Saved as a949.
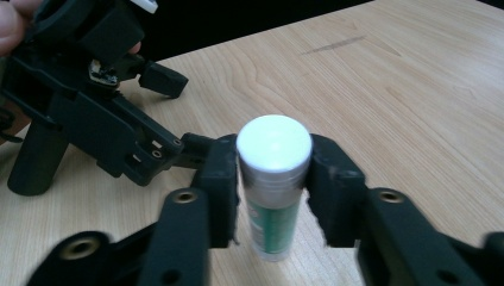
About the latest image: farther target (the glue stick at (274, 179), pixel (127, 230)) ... pixel (127, 230)
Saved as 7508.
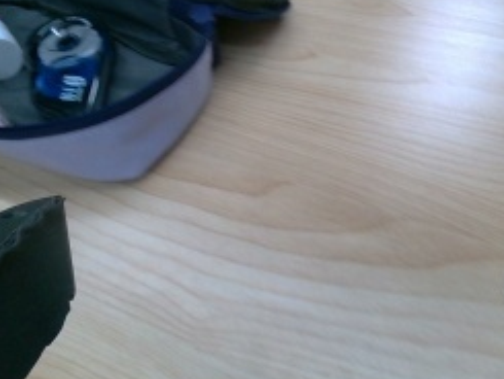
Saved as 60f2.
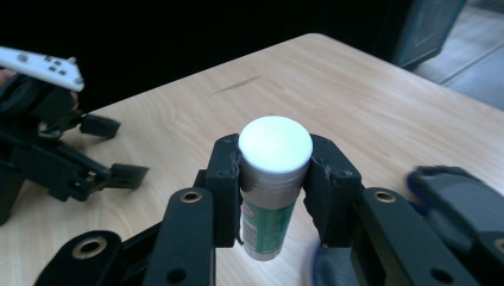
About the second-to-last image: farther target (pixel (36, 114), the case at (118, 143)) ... pixel (36, 114)
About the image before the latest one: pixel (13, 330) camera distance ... 68mm
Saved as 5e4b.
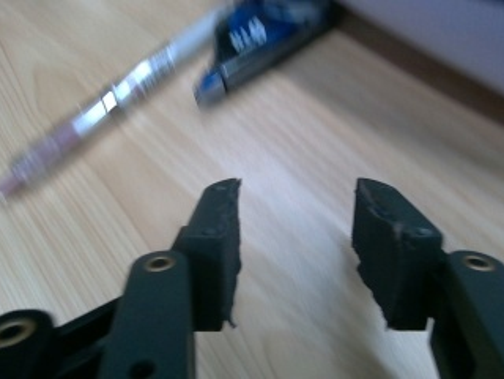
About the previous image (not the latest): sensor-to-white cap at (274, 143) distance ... 88mm
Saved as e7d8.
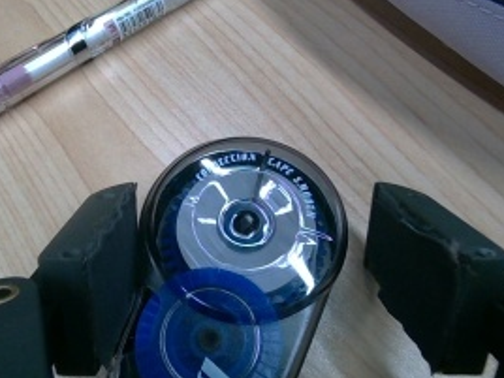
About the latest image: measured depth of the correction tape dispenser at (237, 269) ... 82mm
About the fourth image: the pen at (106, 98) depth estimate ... 150mm
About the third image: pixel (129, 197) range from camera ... 264mm
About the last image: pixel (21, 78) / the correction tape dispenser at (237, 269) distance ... 95mm
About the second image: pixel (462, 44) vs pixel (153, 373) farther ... pixel (462, 44)
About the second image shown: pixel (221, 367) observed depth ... 165mm
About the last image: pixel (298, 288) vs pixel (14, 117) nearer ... pixel (298, 288)
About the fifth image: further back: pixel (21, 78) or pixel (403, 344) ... pixel (21, 78)
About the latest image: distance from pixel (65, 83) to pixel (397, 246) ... 114mm
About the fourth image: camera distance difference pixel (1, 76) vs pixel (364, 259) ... 94mm
